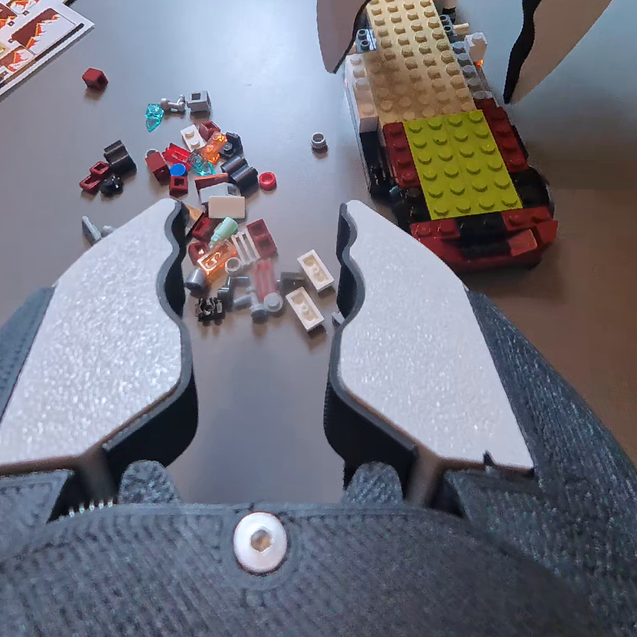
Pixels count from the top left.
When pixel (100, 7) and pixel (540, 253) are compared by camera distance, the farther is pixel (100, 7).
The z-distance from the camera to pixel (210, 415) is 17 centimeters.
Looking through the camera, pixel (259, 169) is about 20 centimeters away.
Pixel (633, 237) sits 19 centimeters from the camera.
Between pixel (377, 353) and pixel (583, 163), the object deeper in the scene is pixel (583, 163).
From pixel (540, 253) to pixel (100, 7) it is 29 centimeters.
